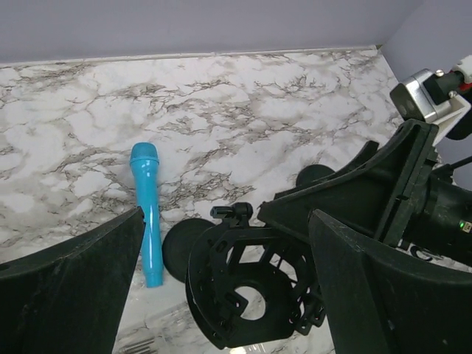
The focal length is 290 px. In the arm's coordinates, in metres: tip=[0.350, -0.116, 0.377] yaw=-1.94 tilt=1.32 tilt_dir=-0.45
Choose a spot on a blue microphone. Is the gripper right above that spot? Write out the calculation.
Blue microphone: pixel (143, 161)
Going straight down, the gripper lands at: (200, 246)
Offset right in the image ≈ -0.061 m
Offset up in the image ≈ 0.182 m
Image right, in the arm's axes = (cos(yaw), sin(yaw)) = (cos(-1.94), sin(-1.94)) = (-0.361, -0.933)
Image up, in the arm's axes = (-sin(yaw), cos(yaw)) = (0.933, -0.361)
Move = offset right * image right + offset up * image up = -0.061 * (-0.361, -0.933) + 0.182 * (0.933, -0.361) = (0.192, -0.009) m
Target = tip + move = (0.350, -0.116) + (0.192, -0.009) = (0.542, -0.125) m
Length of the move = sqrt(0.192^2 + (-0.009)^2) = 0.192 m
Lined up (within 0.02 m)? 0.192 >= 0.02, so no
